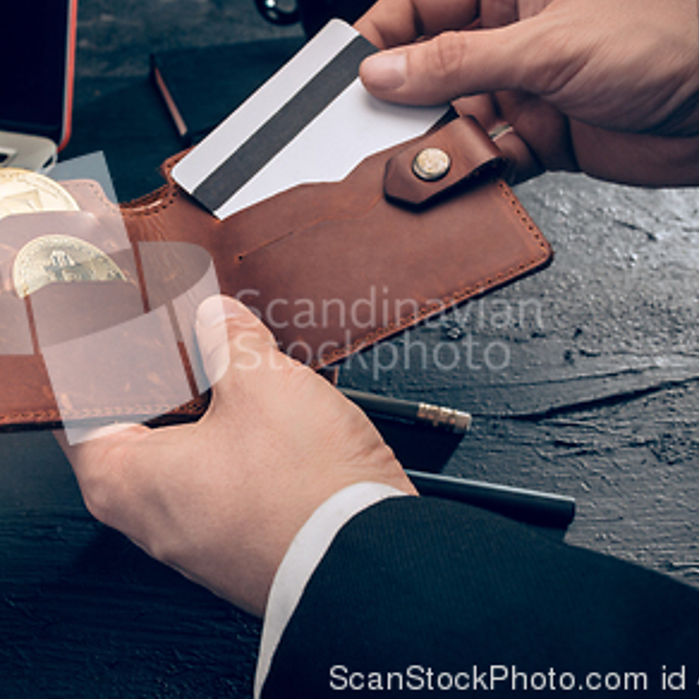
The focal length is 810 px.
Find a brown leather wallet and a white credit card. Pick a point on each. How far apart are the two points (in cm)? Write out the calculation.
Brown leather wallet: pixel (171, 266), depth ≈ 25.3 cm
White credit card: pixel (300, 128), depth ≈ 26.6 cm
Difference in the image plane ≈ 6.2 cm
Depth difference = 26.6 - 25.3 = 1.3 cm
Total distance = √(difference in the image plane² + depth difference²) = √(6.2² + 1.3²) = 6.3 cm
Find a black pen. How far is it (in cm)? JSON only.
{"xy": [499, 499], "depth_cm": 23.1}
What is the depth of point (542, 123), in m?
0.327
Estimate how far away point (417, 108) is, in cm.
26.4
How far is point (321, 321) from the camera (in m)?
0.241
